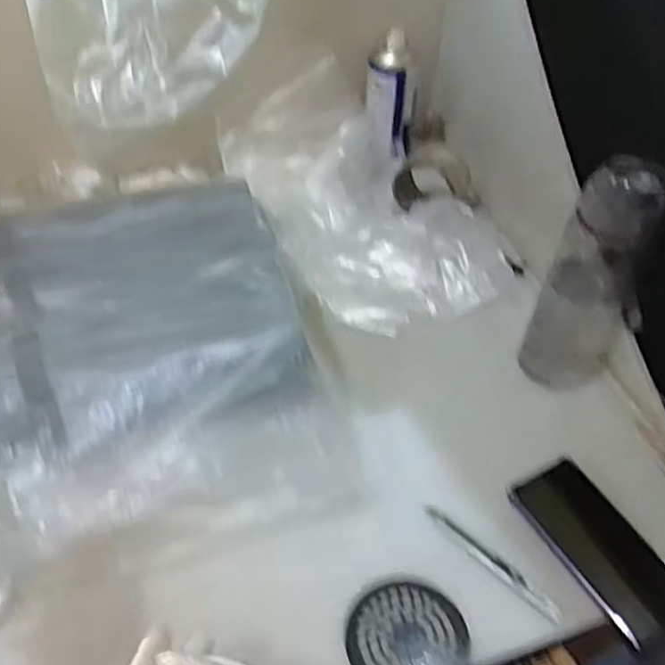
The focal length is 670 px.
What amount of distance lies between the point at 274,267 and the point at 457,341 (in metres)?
0.219

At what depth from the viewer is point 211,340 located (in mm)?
597

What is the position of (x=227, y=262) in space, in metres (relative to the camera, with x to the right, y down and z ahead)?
(-0.102, -0.067, 0.648)

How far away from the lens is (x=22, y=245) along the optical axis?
0.652 m

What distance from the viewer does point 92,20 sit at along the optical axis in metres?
0.649

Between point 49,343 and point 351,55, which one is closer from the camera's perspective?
point 49,343

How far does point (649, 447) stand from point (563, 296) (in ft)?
0.544

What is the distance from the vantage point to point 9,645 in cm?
49.5

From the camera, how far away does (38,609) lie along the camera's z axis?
1.678 ft

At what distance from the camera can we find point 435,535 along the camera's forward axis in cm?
58.9

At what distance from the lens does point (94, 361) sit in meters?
0.576

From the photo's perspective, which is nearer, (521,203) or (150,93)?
(150,93)

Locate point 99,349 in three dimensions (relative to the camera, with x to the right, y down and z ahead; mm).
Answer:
(-206, 16, 583)

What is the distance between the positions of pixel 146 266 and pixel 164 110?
167mm

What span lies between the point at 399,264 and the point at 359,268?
4.6cm

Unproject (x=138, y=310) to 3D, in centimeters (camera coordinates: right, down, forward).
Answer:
(-17.7, -1.9, 60.7)

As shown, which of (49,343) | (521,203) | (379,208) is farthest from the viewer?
(379,208)

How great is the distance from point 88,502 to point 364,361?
0.327m

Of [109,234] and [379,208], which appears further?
[379,208]

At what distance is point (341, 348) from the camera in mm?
729

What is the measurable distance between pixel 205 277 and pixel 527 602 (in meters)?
0.399

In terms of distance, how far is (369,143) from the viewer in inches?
34.53

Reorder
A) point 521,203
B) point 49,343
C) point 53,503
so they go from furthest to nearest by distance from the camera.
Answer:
1. point 521,203
2. point 49,343
3. point 53,503
